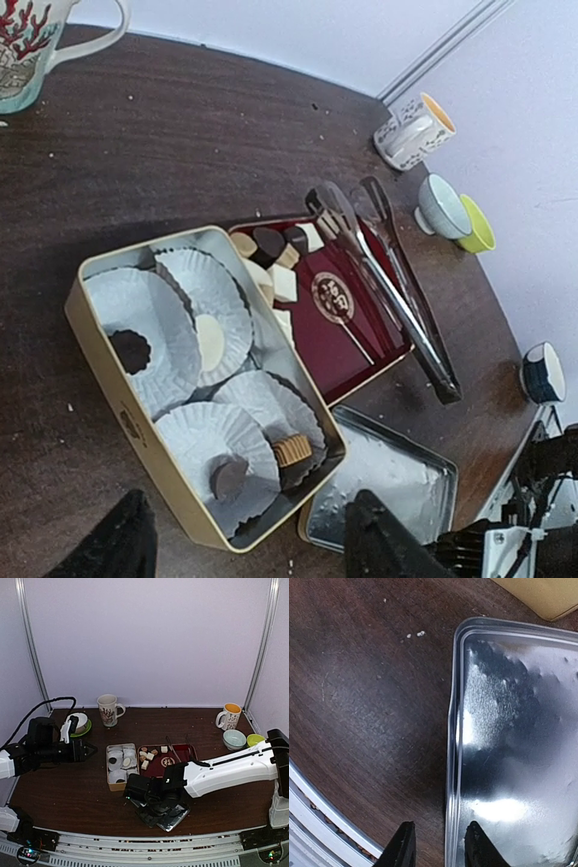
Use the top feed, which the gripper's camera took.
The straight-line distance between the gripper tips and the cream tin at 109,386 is 159 mm.
